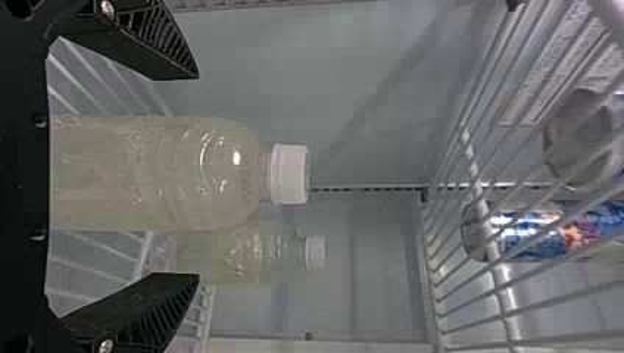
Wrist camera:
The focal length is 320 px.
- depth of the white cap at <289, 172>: 156 millimetres
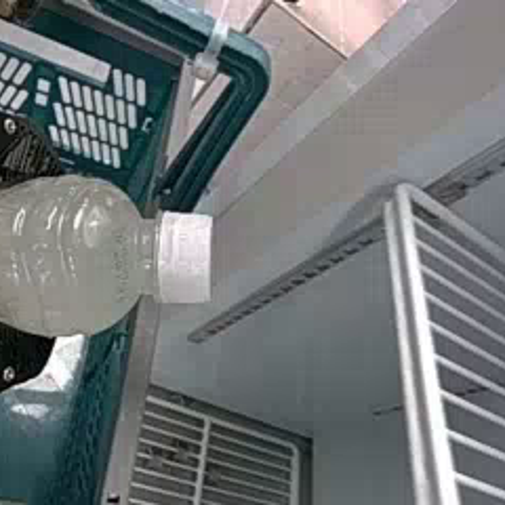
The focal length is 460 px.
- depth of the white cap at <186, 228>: 152 millimetres
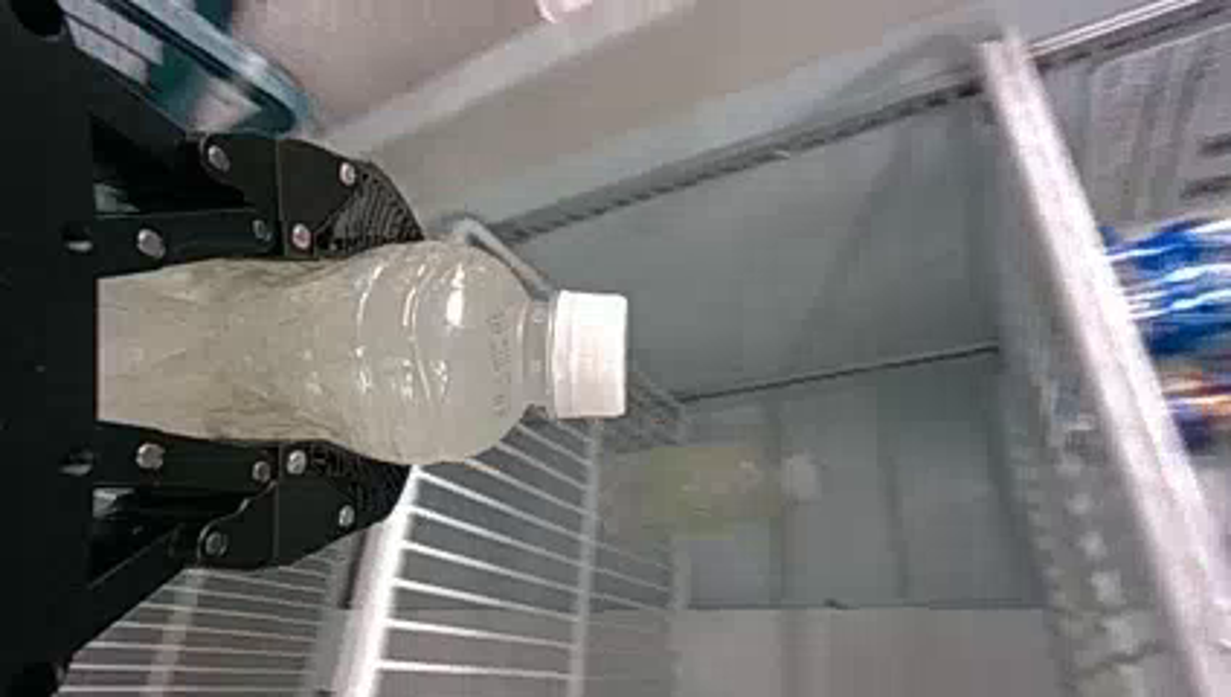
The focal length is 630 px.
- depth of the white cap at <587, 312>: 153 millimetres
